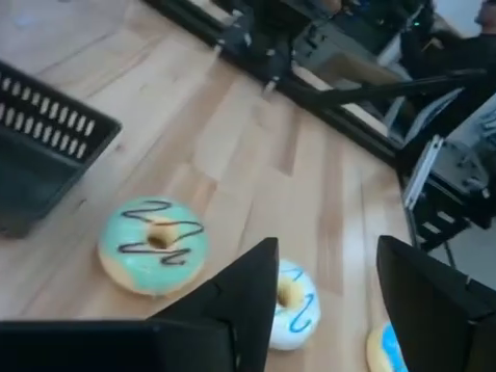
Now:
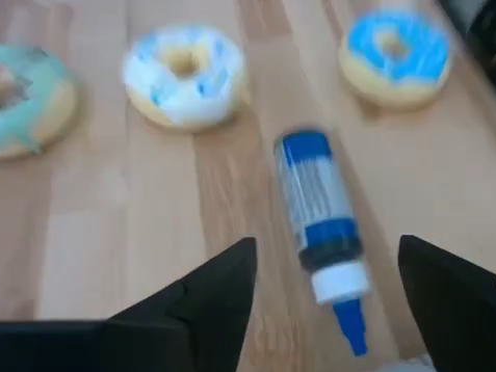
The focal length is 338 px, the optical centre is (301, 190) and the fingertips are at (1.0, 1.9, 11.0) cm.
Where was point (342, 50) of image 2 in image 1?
[374, 341]
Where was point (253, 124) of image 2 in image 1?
[298, 362]
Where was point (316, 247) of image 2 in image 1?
out of view
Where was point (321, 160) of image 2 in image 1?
out of view
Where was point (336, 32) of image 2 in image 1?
[369, 320]
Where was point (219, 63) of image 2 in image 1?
[307, 311]
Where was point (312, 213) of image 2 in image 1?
out of view
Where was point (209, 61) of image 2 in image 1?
[301, 304]
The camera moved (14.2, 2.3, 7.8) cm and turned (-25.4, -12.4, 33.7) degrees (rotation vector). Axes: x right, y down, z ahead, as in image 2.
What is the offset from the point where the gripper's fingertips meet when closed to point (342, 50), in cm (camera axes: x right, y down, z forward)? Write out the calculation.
Same point in image 1: (374, 341)
Lens distortion: small
Corrected for the turn = (374, 341) rotated by (25.4, 12.4, -33.7) degrees = (478, 108)
Disparity in x = 478 - 342 = 136 px
Pixels from centre = 478 - 301 = 177 px
Depth = (focal length * move right - pixels from centre * move ahead) / disparity = (338 * 14.2 - 177 * 7.8) / 136 = (4799.6 - 1380.6) / 136 = 3419 / 136 = 25.1 cm
Right of the camera = (x - centre x) * depth / focal length = (342 - 301) * 25.1 / 338 = 3.0 cm
Down from the camera = (y - centre y) * depth / focal length = (50 - 190) * 25.1 / 338 = -10.4 cm
Offset = (right, down, depth) - fingertips = (3.0, -10.4, 25.1) - (1.0, 1.9, 11.0) = (2.0, -12.3, 14.1) cm
Between the fingers? no
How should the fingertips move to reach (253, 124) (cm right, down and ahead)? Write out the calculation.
Same point in image 1: (298, 362)
Lens distortion: small
Corrected for the turn = (298, 362) rotated by (25.4, 12.4, -33.7) degrees = (415, 165)
Disparity in x = 415 - 253 = 162 px
Pixels from centre = 415 - 301 = 114 px
Depth = (focal length * move right - pixels from centre * move ahead) / disparity = (338 * 14.2 - 114 * 7.8) / 162 = (4799.6 - 889.2) / 162 = 3910.4 / 162 = 24.1 cm
Right of the camera = (x - centre x) * depth / focal length = (253 - 301) * 24.1 / 338 = -3.4 cm
Down from the camera = (y - centre y) * depth / focal length = (124 - 190) * 24.1 / 338 = -4.7 cm
Offset = (right, down, depth) - fingertips = (-3.4, -4.7, 24.1) - (1.0, 1.9, 11.0) = (-4.4, -6.6, 13.1) cm
Between the fingers? no
